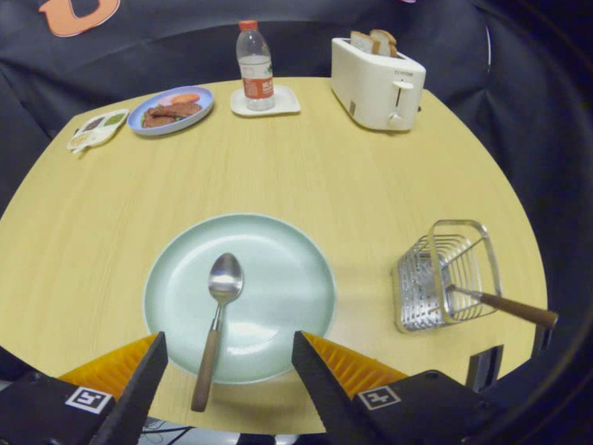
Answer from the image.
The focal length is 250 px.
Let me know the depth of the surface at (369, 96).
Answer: It's 15 in away.
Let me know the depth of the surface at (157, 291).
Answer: It's 9 in away.
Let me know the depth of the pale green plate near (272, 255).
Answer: It's 11 in away.
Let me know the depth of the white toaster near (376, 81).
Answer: It's 13 in away.
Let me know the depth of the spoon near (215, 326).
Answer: It's 8 in away.
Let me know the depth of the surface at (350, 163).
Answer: It's 15 in away.
